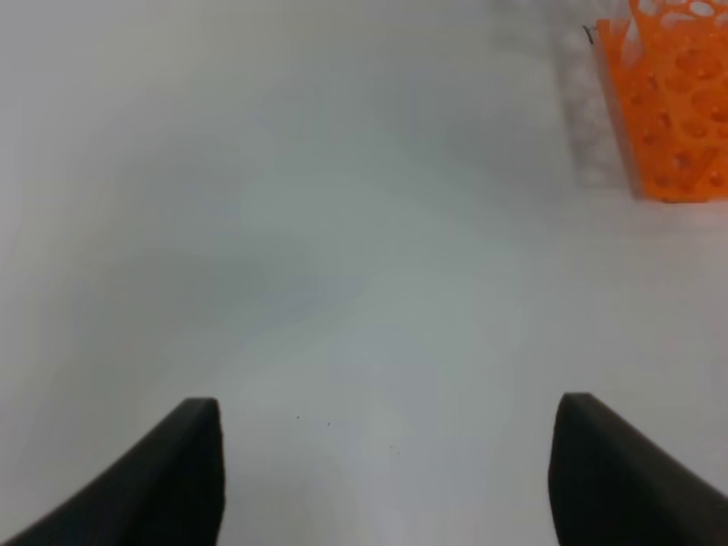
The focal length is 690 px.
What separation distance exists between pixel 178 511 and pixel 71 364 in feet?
0.86

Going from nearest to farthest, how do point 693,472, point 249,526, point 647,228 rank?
point 693,472
point 249,526
point 647,228

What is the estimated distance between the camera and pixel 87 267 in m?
0.38

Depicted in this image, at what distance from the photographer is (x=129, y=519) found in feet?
0.32

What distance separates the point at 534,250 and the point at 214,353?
191mm

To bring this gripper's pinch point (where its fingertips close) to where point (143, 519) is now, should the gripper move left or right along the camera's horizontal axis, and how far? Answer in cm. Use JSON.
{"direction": "left", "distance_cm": 3.7}

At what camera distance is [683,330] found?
38.0cm

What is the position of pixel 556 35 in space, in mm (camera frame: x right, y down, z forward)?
(130, -169, 487)

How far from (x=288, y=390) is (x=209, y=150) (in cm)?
16.4

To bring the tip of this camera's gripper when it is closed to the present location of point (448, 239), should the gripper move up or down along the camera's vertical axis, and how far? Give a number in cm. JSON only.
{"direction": "up", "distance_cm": 5.2}

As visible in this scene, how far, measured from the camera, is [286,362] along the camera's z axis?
0.36 metres

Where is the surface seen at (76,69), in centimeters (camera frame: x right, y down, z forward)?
(-19.0, -13.4, 45.0)

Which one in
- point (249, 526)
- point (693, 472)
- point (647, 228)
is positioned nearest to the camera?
point (693, 472)

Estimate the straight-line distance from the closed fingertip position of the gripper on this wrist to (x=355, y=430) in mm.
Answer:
231

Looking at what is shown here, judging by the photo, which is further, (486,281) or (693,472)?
(486,281)

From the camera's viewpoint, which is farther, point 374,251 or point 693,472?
point 374,251

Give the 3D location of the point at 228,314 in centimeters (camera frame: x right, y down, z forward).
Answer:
(-7.7, 2.0, 37.3)

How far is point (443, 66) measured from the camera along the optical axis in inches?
18.52

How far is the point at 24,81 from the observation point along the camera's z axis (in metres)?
0.44

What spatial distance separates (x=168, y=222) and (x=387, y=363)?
15.1 cm

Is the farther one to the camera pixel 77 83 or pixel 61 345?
pixel 77 83

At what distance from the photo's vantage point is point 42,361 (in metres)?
0.35

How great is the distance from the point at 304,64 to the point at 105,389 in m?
0.25

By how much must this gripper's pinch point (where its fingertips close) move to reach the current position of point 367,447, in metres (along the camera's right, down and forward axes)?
(-0.005, 0.055, 0.222)

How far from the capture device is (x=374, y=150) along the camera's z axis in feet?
1.43

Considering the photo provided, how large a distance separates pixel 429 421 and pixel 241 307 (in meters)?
0.12

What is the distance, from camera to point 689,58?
37.9 cm
